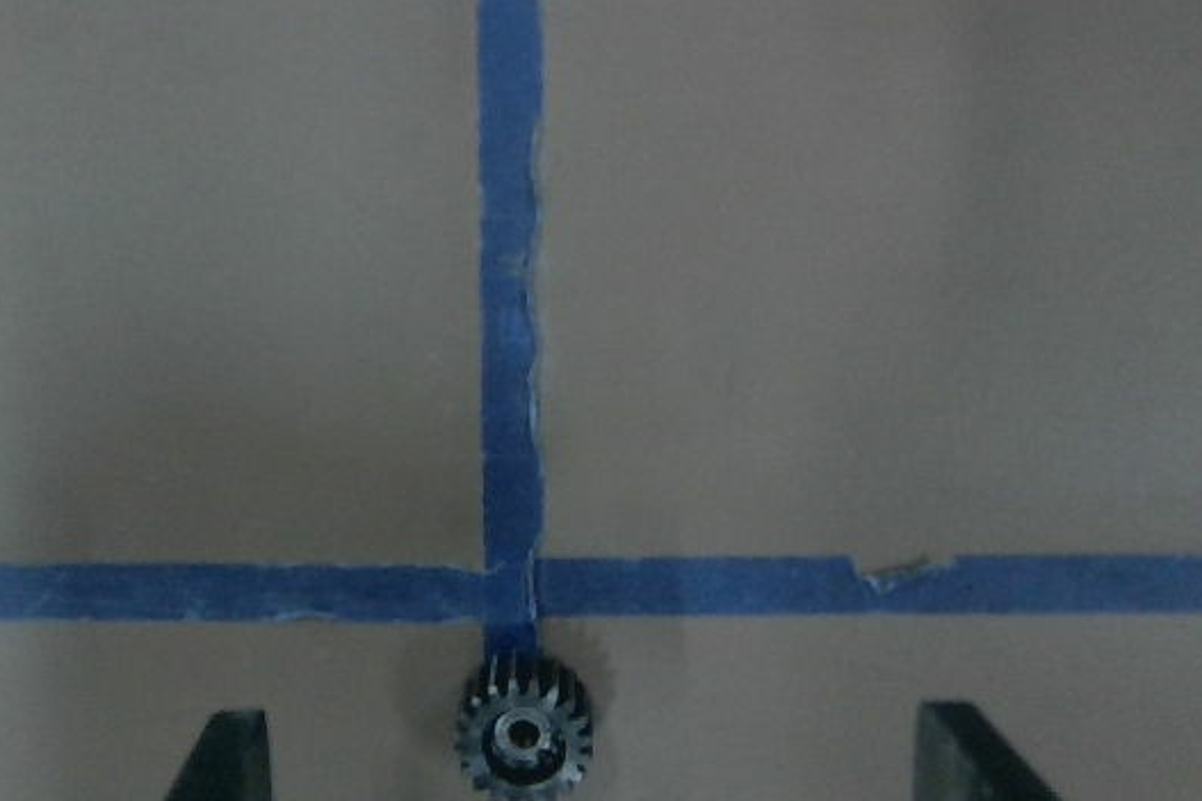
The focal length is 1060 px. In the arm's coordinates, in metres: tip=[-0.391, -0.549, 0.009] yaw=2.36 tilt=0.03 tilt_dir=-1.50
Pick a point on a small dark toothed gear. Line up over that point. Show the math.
Small dark toothed gear: pixel (525, 726)
Spot straight below the gripper: (582, 703)
Offset right in the image ≈ -0.009 m
Offset up in the image ≈ -0.004 m
Image right, in the arm's axes = (cos(yaw), sin(yaw)) = (cos(2.36), sin(2.36)) = (-0.710, 0.704)
Image up, in the arm's axes = (-sin(yaw), cos(yaw)) = (-0.704, -0.710)
Move = offset right × image right + offset up × image up = -0.009 × (-0.710, 0.704) + (-0.004) × (-0.704, -0.710) = (0.009, -0.003) m
Target = tip + move = (-0.391, -0.549) + (0.009, -0.003) = (-0.382, -0.552) m
Distance to move = √(0.009² + (-0.003)²) = 0.009 m
Lined up to begin with (within 0.02 m)? 0.009 < 0.02, so yes
